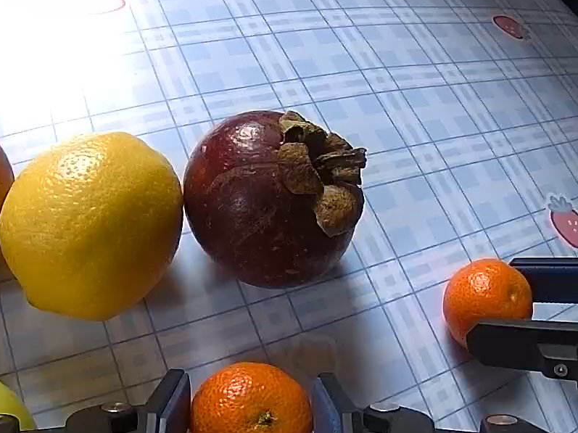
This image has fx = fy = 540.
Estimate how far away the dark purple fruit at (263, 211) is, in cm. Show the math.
Real size ≈ 5.3 cm
Opposite edges: (232, 273), (309, 121)
Size in pixels = √((309 − 232)² + (273 − 121)²) = 170 px
Depth = focal length × real size / size in pixels = 540 × 5.3 / 170 = 16.8 cm
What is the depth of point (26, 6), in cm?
24.9
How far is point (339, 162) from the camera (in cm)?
16.1
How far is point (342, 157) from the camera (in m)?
0.160
